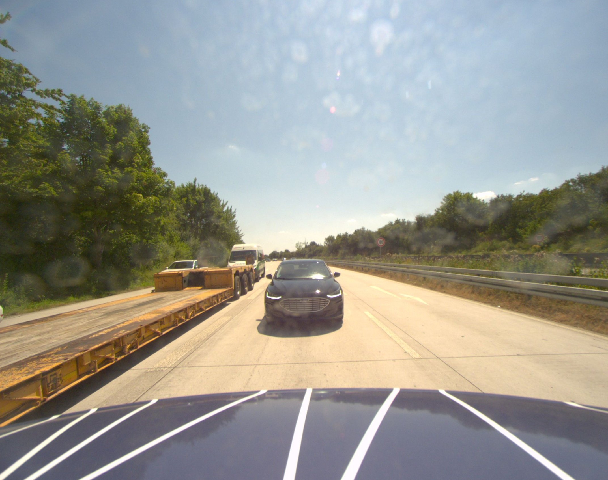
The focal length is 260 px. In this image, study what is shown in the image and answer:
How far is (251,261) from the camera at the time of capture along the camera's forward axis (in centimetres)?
1288

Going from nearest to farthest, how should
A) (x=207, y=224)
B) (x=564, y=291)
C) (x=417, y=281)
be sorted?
(x=564, y=291) → (x=417, y=281) → (x=207, y=224)

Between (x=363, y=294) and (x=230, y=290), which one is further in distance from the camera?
(x=363, y=294)

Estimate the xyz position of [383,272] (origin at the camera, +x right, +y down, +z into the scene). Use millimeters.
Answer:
(5941, 2486, 18983)

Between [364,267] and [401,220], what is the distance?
1649 inches

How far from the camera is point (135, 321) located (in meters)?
4.96

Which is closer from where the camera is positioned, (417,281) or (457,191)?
(417,281)

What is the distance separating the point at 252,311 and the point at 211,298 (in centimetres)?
128

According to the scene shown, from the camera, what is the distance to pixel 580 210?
70.7ft

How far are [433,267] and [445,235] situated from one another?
112ft

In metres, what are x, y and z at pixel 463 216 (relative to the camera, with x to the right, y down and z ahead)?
(21.77, -3.04, 35.06)

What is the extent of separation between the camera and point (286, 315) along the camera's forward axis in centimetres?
506

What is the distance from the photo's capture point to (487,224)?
1406 inches

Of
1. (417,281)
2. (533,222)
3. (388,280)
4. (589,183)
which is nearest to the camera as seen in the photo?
(417,281)

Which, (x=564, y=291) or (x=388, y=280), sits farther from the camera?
(x=388, y=280)

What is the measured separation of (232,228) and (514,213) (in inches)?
1538

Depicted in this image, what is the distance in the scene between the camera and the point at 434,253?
37179mm

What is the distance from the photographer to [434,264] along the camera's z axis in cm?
1334

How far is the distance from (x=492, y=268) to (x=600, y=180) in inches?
847

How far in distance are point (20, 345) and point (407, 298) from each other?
971cm

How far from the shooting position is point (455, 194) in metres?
37.9

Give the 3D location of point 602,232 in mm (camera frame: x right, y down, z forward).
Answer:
(22822, -533, 19246)

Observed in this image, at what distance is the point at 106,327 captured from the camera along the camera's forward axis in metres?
4.68
